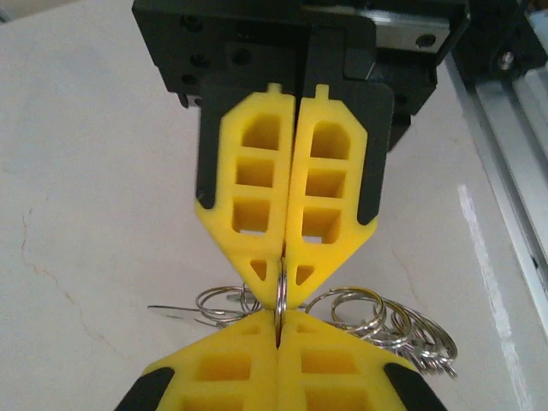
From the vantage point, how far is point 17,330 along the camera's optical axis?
12.84 inches

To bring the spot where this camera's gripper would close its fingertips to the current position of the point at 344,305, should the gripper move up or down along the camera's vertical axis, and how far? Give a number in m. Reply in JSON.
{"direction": "down", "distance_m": 0.044}

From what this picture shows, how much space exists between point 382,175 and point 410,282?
0.630 ft

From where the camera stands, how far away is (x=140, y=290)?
12.26 inches

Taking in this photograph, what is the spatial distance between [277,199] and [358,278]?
0.644ft

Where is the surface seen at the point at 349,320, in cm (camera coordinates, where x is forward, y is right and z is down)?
(25.6, 5.8, 8.8)

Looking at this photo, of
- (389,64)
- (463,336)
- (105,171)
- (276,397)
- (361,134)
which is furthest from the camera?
(105,171)

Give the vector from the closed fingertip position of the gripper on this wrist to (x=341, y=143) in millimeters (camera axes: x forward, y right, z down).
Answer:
(2, 17, -52)

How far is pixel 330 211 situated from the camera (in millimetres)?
93

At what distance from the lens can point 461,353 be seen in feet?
0.753

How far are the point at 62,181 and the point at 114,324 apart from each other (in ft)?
0.653

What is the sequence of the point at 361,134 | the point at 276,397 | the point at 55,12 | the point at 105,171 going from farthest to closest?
the point at 55,12 > the point at 105,171 > the point at 361,134 > the point at 276,397

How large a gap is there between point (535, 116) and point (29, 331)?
1.654 ft

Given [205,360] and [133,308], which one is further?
[133,308]

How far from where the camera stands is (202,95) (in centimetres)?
9.2

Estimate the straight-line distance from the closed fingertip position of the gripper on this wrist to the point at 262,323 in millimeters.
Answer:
13

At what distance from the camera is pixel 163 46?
0.106 meters

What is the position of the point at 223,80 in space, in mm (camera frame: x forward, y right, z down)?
(94, -14, -35)

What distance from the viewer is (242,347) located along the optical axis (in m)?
0.072

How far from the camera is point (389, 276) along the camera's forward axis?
0.262m

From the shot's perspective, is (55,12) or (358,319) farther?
(55,12)

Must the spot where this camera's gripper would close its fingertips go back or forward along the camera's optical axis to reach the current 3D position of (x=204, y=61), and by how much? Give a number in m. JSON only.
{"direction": "forward", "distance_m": 0.019}

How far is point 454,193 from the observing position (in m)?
0.277

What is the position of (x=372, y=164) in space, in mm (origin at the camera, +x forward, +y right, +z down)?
(92, 27, -11)

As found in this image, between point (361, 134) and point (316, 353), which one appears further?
point (361, 134)

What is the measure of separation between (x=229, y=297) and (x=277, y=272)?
0.678 feet

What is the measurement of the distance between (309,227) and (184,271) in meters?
0.233
